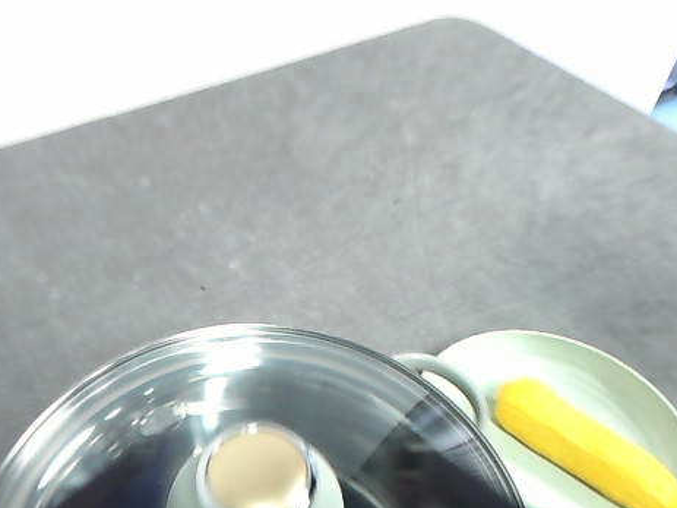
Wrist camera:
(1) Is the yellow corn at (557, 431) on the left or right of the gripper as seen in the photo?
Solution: In the photo, the yellow corn at (557, 431) is found to the right of the gripper.
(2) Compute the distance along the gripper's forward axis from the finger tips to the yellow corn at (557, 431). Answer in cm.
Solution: Ignoring sideways offset, the yellow corn at (557, 431) is ahead of the fingertips along the tool axis by 28.9 centimeters.
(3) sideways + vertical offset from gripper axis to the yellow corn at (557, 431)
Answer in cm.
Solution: To line the gripper up with the yellow corn at (557, 431) in its own frame, it should move 19.1 centimeters right and 16.5 centimeters down.
